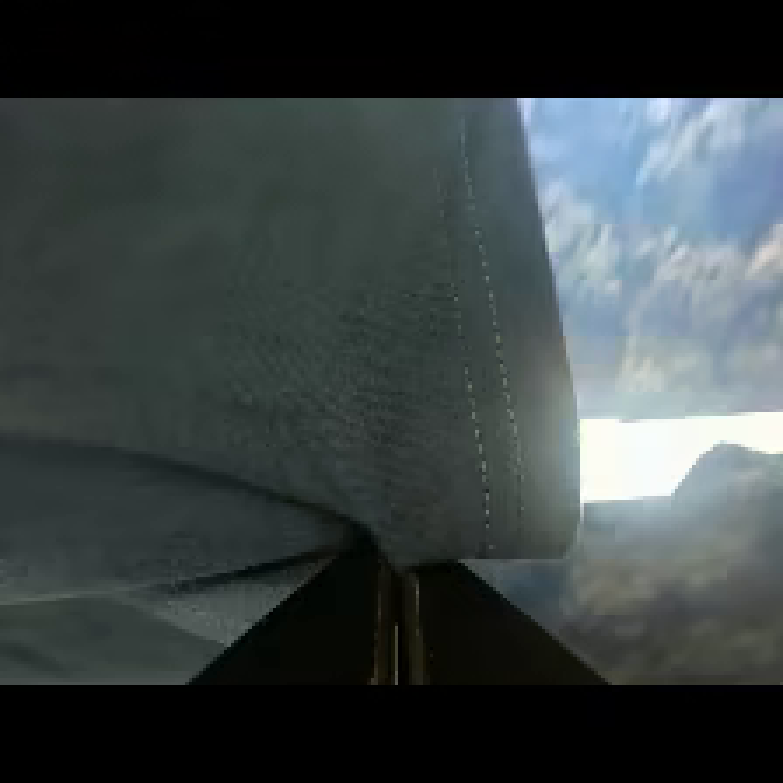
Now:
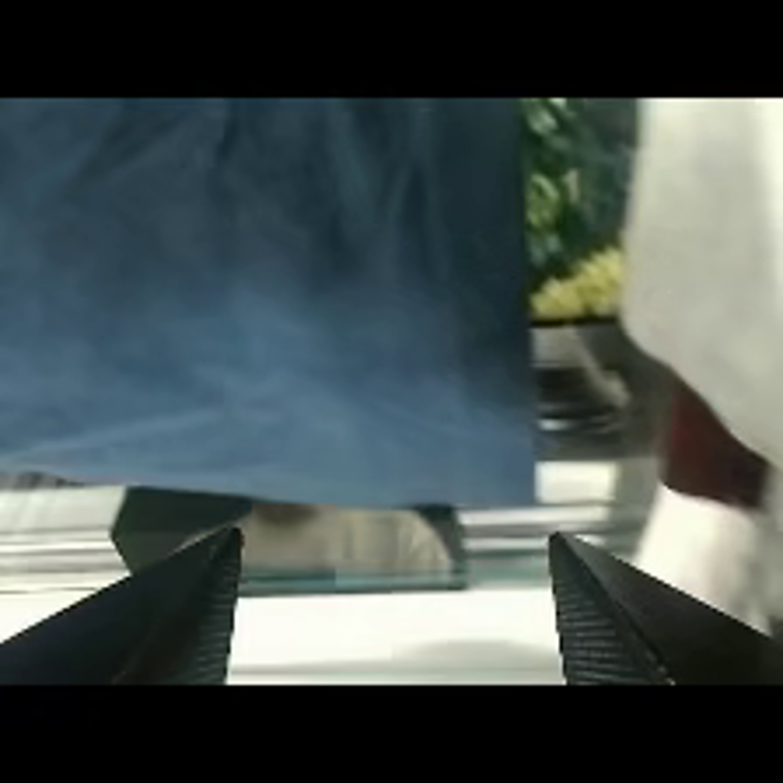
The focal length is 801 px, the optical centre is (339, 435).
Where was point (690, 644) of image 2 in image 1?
on the gripper
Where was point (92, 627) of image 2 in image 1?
on the gripper
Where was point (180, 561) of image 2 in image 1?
on the gripper
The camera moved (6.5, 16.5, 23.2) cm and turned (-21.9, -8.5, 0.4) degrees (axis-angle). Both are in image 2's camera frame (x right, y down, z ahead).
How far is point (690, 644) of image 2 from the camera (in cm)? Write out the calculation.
In image 1: it moves with the camera, so can't triangulate
Depth: about 11.3 cm
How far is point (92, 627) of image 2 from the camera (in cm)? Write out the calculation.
In image 1: it moves with the camera, so can't triangulate
Depth: about 11.5 cm
